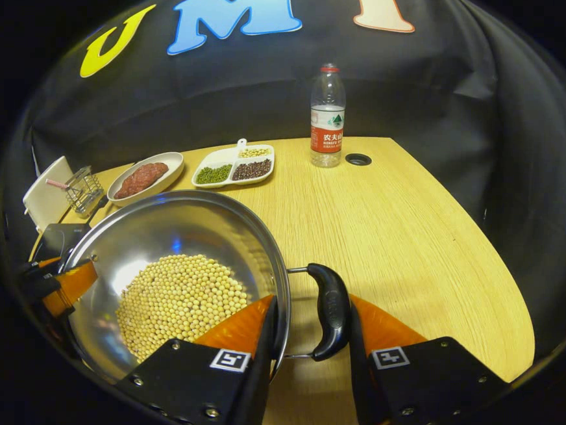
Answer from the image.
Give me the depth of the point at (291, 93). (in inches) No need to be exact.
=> It's 17in away.
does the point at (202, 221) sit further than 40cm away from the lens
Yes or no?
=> no
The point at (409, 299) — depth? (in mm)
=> The depth is 164mm.
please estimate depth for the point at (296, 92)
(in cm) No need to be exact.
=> About 43cm from the camera.
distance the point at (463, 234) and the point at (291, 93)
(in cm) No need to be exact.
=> They're about 49cm apart.
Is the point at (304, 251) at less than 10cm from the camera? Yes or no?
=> no
